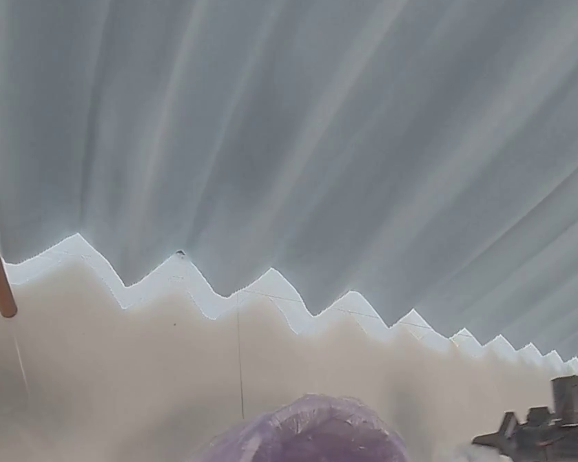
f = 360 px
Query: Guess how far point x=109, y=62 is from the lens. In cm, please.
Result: It's 42.2 cm away.
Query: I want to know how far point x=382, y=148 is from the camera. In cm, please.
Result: It's roughly 56.3 cm from the lens.
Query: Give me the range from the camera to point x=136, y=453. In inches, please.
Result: Roughly 16.2 in from the viewpoint.
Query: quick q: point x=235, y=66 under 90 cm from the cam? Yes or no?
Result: Yes.
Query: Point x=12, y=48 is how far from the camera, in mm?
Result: Looks like 313 mm.
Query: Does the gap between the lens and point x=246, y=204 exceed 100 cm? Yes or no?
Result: No.
